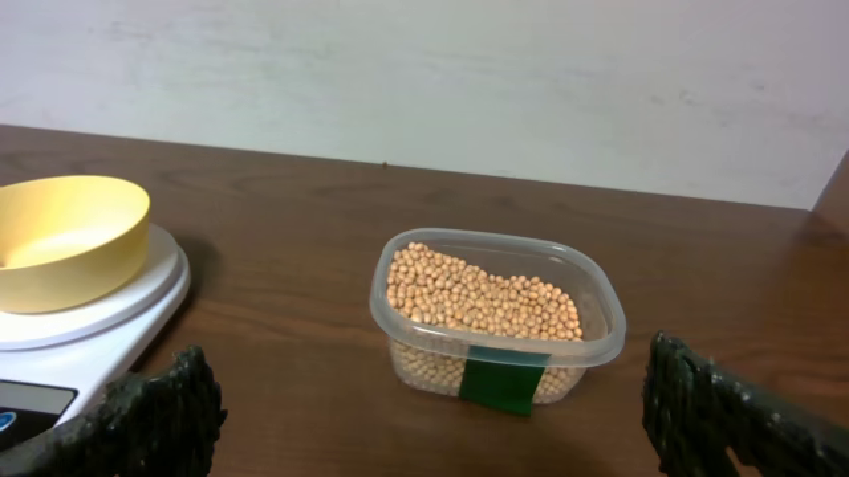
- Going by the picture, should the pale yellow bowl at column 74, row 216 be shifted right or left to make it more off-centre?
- left
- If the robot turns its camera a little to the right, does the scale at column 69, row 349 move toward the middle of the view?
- no
